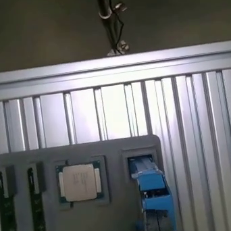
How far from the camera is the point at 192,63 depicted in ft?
1.104

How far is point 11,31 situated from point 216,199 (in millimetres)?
1173

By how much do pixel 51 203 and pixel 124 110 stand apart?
14.5cm

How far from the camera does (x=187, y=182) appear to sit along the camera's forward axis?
32.8 centimetres

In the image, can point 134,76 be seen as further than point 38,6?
No

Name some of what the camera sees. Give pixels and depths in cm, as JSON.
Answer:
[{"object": "tray", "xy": [115, 151], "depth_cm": 32.8}, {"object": "small square silver chip", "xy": [80, 182], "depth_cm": 31.5}, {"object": "disk", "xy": [152, 194], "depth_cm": 17.8}]

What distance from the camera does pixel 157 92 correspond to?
338mm

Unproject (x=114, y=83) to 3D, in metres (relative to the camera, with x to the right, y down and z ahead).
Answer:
(-0.001, -0.041, 0.341)

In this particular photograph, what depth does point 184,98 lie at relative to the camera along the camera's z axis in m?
0.335

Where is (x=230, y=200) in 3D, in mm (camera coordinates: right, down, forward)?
(145, 107, 323)

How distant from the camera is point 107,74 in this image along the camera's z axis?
343mm

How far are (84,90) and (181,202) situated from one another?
0.188m

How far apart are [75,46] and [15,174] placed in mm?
942

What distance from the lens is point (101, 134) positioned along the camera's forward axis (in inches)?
13.32

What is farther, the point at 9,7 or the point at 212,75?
the point at 9,7

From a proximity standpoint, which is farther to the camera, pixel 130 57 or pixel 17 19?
pixel 17 19

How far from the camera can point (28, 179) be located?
0.305 m

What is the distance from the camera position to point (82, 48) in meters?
1.189
